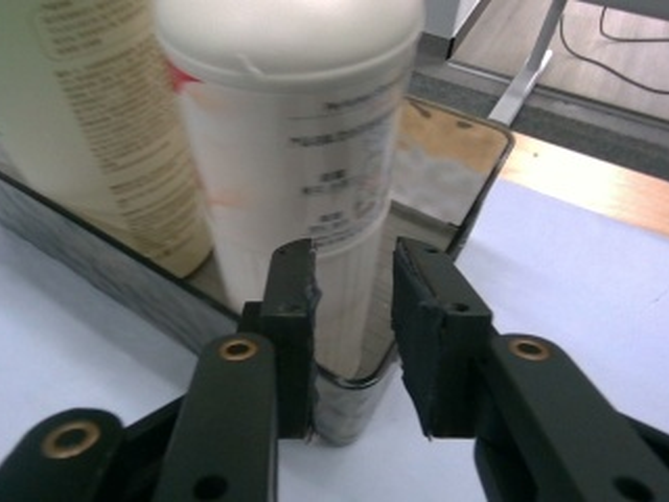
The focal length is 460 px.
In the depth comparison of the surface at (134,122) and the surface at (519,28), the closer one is the surface at (134,122).
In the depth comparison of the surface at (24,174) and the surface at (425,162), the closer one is the surface at (24,174).
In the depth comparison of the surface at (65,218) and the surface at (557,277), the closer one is the surface at (65,218).
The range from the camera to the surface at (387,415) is 8.3 inches.
